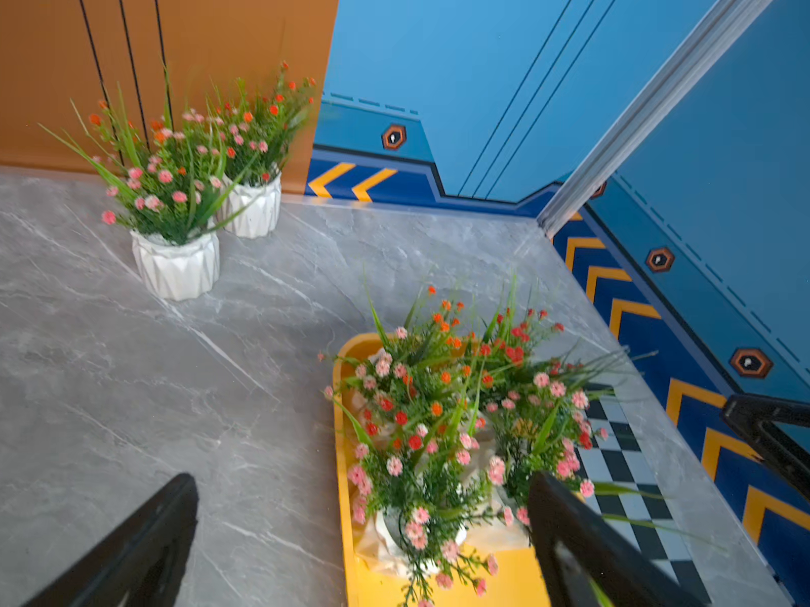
Q1. If the end effector travels 100 millimetres straight along where it's pointed, does it stop short of the potted gypsophila at (163, 178)? Answer yes or no.
A1. yes

Q2. With respect to the gripper, is the potted gypsophila at (163, 178) located on the left or on the right?
A2. left

Q3. Depth to the white faceted pot at (180, 270), please. [millimeters]
A3. ~374 millimetres

Q4. The white faceted pot at (180, 270), left of the hand or right of it?
A4. left

Q5. In the camera on the hand, the potted gypsophila at (163, 178) is how much up or down from the gripper center line, in millimeters?
A5. up 41 millimetres

